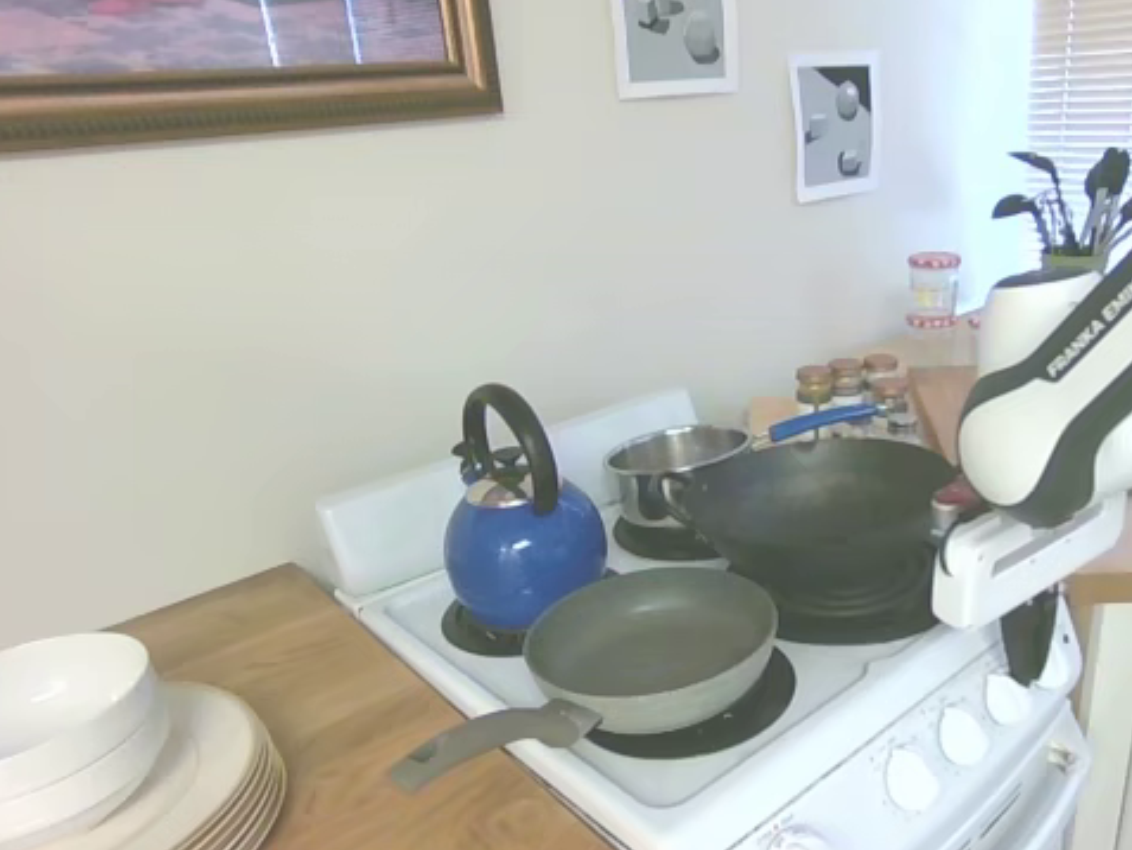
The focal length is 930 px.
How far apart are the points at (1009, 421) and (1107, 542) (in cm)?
28.8
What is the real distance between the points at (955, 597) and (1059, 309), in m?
0.219
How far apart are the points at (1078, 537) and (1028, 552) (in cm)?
5.9
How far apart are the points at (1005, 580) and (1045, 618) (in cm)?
8.8
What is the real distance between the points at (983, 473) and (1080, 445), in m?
0.066
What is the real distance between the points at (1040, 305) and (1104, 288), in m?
0.145
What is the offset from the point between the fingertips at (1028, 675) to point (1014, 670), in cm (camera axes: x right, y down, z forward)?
-1.2, -0.4, -0.1
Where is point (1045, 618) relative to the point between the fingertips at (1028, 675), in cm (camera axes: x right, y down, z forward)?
0.3, -5.3, -3.0
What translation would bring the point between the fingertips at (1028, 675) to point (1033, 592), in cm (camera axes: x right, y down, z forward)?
-1.8, -7.9, -6.2
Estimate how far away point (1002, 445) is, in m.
0.554
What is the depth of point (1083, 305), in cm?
50.2
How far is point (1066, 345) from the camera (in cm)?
51.1
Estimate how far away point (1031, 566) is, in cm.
72.1
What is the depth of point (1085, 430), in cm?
51.4
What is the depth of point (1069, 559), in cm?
74.8
